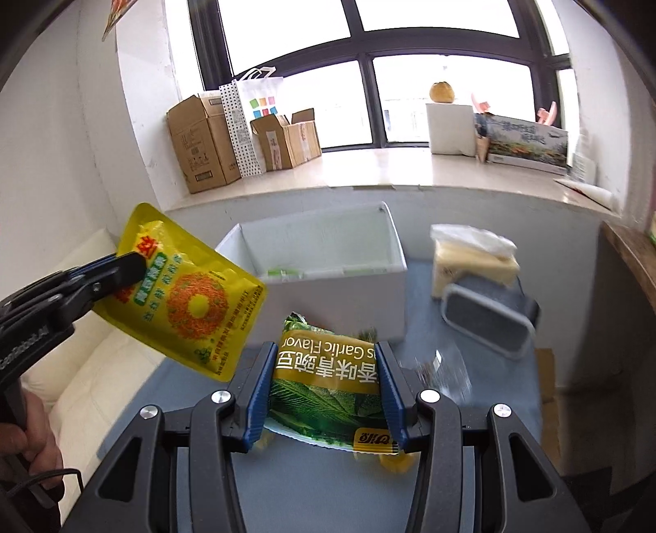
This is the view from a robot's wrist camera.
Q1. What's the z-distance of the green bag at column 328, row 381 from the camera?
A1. about 4.0 in

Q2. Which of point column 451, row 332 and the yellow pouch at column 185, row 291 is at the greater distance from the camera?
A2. point column 451, row 332

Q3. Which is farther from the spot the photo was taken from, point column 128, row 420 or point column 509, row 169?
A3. point column 509, row 169

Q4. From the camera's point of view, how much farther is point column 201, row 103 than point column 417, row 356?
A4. about 13.2 in

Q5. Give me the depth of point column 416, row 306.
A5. about 14.8 in

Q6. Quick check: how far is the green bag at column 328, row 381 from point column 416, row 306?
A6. about 12.2 in

